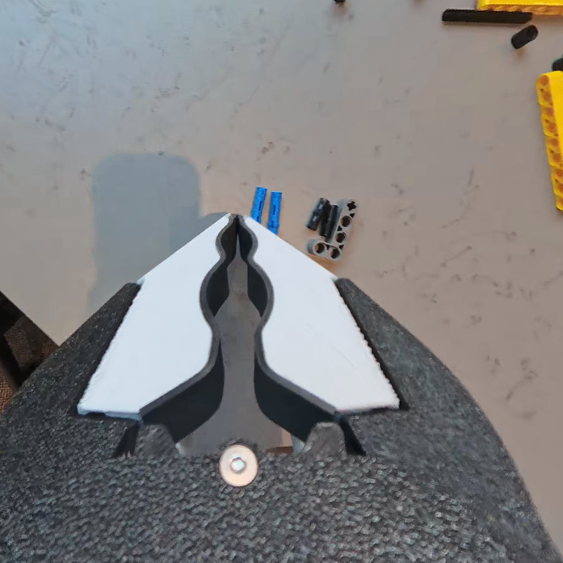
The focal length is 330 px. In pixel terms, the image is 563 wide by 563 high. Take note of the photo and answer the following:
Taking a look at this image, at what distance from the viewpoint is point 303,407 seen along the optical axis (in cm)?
7.0

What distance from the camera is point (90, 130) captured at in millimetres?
135

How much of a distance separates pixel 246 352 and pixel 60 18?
0.175 metres

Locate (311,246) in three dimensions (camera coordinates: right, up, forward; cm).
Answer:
(1.3, 1.8, 16.3)

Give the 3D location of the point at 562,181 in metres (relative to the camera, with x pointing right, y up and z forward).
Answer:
(0.145, 0.054, 0.192)

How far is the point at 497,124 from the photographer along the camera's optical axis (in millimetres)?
184

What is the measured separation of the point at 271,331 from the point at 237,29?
146mm

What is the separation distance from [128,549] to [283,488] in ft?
0.072

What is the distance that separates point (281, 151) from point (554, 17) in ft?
0.534

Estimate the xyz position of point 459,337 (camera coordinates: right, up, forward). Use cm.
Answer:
(9.2, -2.8, 19.6)

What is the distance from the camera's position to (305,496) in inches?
2.05

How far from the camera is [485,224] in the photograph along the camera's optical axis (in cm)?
19.0

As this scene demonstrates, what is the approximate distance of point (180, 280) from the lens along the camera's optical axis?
0.094 m

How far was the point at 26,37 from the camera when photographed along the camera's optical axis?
0.123 meters

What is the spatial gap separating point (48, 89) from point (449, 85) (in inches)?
7.65

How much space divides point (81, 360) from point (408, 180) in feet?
0.547

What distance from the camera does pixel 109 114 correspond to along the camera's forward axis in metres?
0.136

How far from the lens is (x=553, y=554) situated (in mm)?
55
